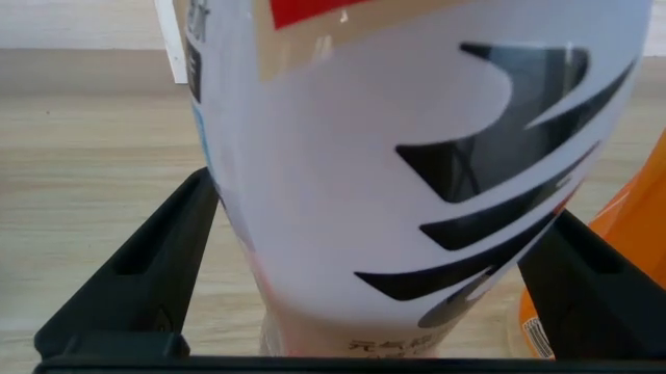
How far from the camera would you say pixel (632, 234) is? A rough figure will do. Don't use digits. four inches
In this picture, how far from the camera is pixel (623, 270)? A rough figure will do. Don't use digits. three inches
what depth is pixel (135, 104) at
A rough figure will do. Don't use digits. thirteen inches
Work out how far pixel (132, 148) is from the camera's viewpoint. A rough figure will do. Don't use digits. eleven inches
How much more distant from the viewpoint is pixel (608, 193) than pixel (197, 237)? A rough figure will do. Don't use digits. seven inches
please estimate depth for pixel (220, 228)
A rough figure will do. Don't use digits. nine inches
